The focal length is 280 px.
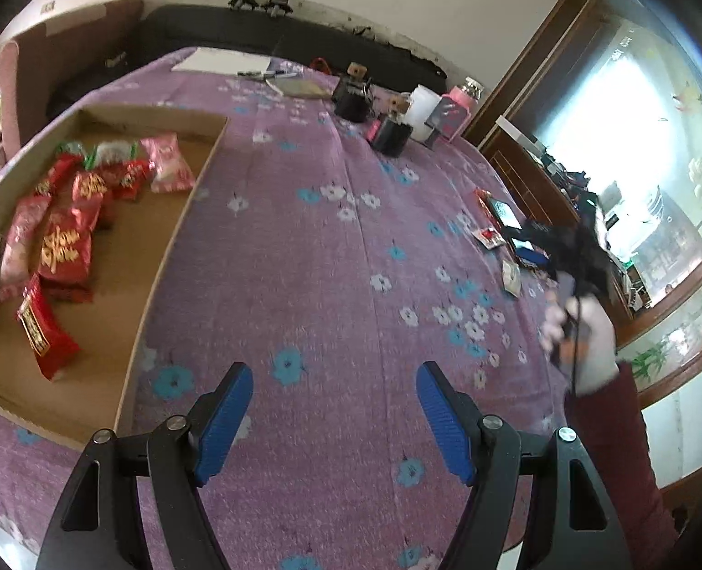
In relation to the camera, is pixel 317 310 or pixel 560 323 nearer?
pixel 317 310

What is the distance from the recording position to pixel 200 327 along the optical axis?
156 millimetres

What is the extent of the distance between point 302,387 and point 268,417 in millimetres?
29

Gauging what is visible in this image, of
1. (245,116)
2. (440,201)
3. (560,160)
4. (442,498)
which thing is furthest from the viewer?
(560,160)

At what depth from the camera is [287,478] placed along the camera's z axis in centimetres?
12.8

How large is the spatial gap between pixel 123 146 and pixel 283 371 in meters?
0.255

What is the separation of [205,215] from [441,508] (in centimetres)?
29.2

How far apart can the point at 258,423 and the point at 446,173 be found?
0.476m

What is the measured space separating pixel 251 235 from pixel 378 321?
0.122m

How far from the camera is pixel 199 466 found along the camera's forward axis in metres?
0.056

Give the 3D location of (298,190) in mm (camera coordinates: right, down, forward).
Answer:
(-51, -94, 267)

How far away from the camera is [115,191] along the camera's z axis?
0.158 meters

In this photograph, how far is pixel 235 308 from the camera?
17.4 centimetres

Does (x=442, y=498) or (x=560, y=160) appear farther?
(x=560, y=160)

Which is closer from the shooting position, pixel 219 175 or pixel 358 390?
pixel 358 390

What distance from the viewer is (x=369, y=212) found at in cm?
29.6

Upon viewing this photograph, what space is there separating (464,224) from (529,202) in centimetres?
92.0

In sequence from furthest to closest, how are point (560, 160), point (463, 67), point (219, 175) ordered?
point (463, 67) > point (560, 160) > point (219, 175)

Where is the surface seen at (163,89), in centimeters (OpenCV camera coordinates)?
(-28.1, -30.7, 28.2)

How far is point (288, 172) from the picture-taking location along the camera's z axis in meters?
0.277

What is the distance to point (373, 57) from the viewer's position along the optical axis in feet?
3.789

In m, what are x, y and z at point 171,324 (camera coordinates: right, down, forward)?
(-0.110, 0.024, 0.147)

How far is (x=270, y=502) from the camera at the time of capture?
0.376 feet
